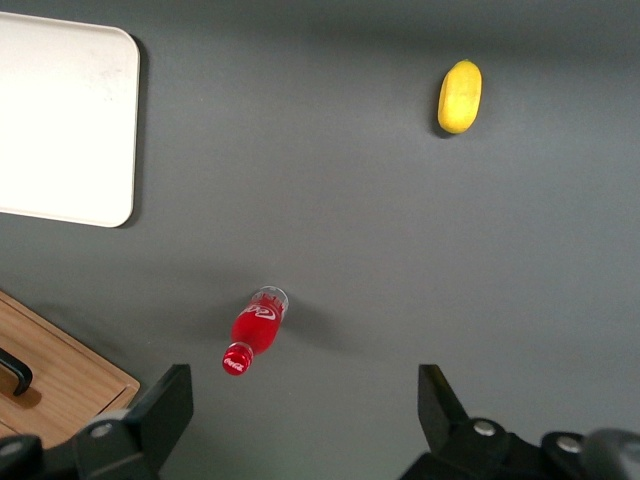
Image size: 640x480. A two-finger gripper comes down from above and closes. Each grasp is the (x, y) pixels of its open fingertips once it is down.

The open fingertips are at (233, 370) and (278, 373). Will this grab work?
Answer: No

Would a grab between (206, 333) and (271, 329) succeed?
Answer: No

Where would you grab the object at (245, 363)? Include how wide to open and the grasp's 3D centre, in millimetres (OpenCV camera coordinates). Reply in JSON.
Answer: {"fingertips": [[212, 354], [272, 349]], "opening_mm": 67, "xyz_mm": [-89, 121, 416]}

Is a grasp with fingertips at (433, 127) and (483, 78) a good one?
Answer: Yes

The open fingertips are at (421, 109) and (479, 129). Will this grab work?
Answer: Yes

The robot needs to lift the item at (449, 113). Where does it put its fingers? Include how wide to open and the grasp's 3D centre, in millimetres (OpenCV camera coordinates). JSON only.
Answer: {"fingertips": [[430, 94], [481, 103]], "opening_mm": 66, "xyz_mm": [171, -184, 498]}

